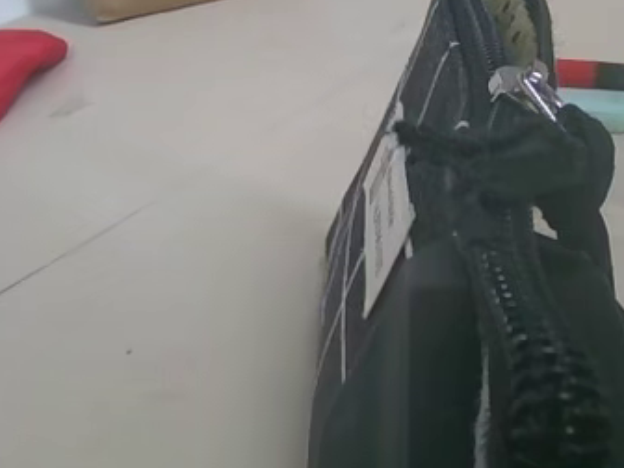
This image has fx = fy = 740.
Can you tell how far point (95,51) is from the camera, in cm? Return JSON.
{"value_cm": 59.5}
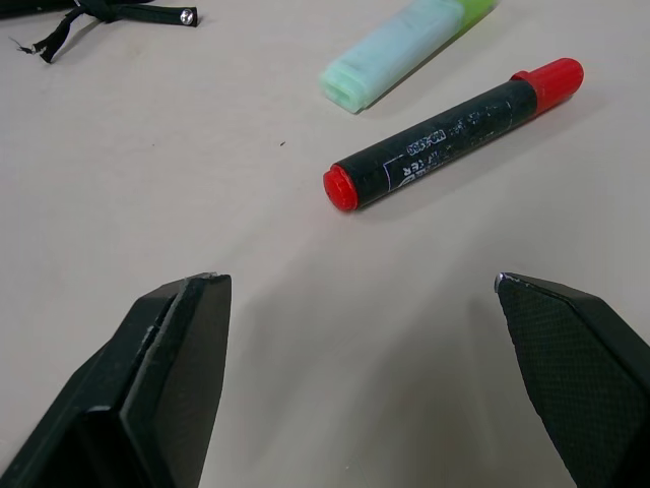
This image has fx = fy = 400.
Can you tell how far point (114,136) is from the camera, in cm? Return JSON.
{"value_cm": 16.9}
